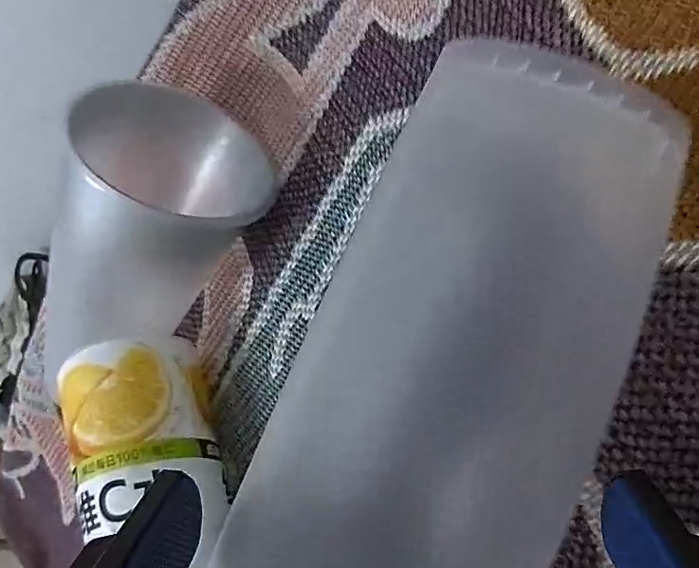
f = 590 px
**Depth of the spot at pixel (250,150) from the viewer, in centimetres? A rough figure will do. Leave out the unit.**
23

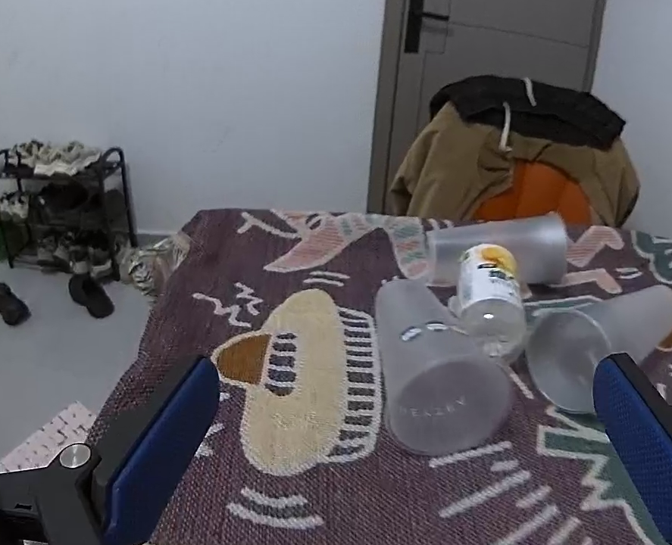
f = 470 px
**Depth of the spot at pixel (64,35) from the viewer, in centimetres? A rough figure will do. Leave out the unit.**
152

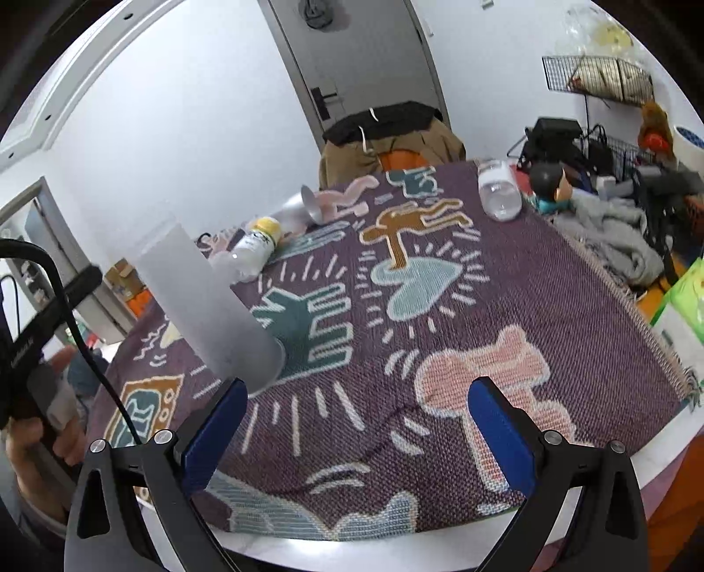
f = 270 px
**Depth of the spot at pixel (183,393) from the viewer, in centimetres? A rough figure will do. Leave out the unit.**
29

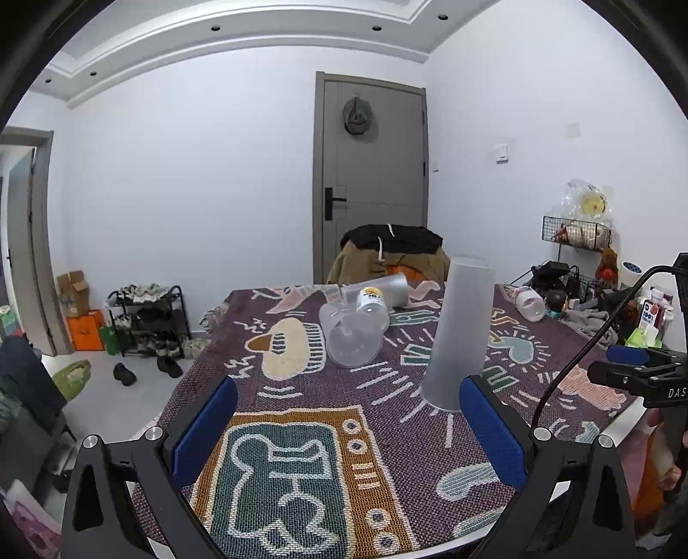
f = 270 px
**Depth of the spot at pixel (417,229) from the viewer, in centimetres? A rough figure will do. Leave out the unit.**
133

